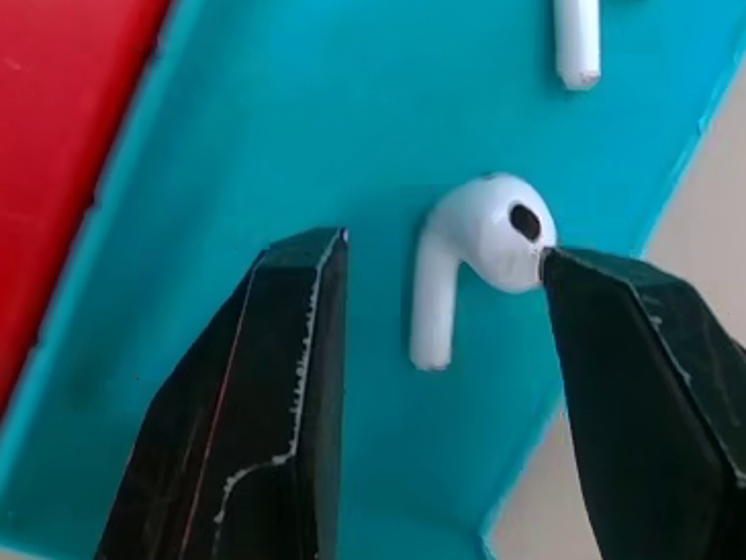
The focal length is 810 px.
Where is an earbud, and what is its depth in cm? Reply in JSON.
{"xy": [493, 225], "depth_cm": 10.9}
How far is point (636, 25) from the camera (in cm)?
11.7
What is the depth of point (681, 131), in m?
0.122
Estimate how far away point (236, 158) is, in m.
0.108
